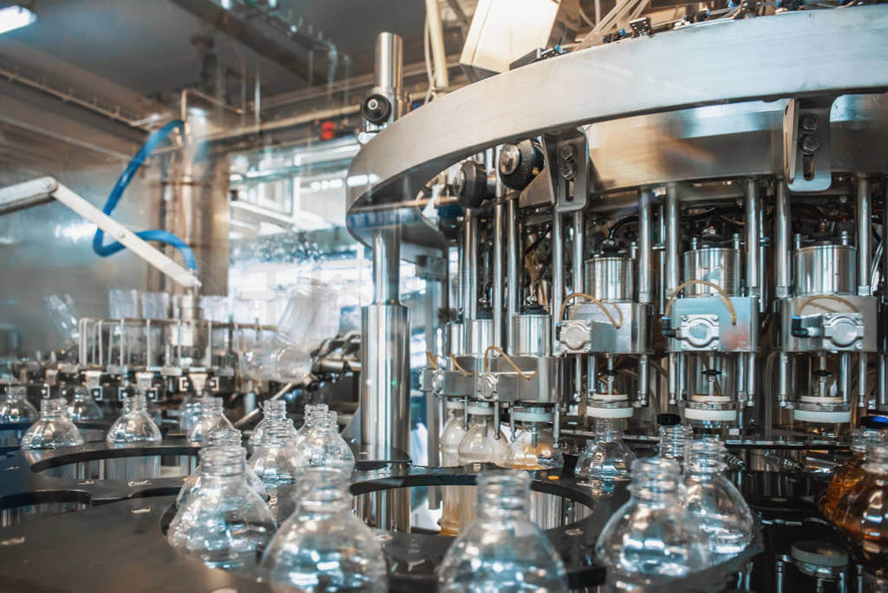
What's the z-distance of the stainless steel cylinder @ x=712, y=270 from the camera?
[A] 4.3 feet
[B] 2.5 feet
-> [A] 4.3 feet
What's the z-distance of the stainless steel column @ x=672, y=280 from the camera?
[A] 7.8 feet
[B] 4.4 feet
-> [B] 4.4 feet
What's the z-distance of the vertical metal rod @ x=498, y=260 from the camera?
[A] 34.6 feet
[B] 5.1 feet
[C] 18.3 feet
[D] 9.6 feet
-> [B] 5.1 feet
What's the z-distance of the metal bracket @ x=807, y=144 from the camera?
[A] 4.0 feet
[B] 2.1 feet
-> [A] 4.0 feet
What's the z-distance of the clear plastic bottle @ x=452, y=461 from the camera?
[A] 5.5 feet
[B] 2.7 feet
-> [A] 5.5 feet
